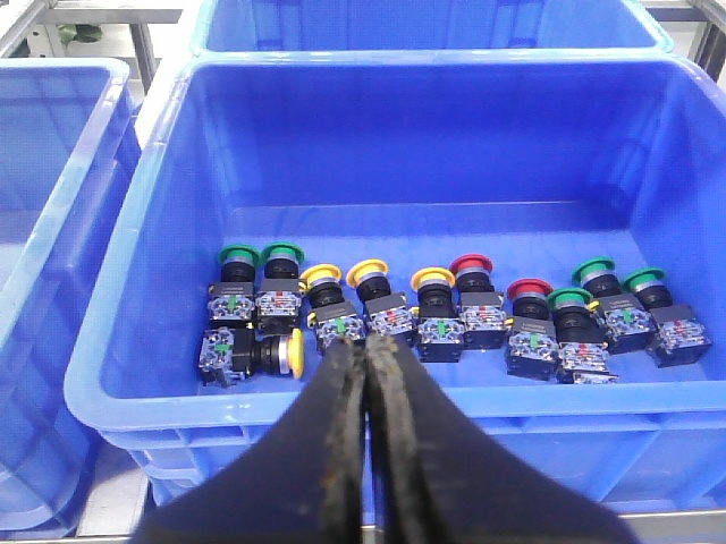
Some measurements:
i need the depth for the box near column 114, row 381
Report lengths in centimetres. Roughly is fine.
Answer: 27 cm
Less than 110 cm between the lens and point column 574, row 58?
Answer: Yes
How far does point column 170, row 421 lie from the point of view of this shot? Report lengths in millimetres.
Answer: 243 mm
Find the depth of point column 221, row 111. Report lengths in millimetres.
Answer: 479 mm
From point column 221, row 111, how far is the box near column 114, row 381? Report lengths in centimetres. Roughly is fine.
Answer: 27 cm
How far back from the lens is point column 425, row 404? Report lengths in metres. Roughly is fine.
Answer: 0.09 m
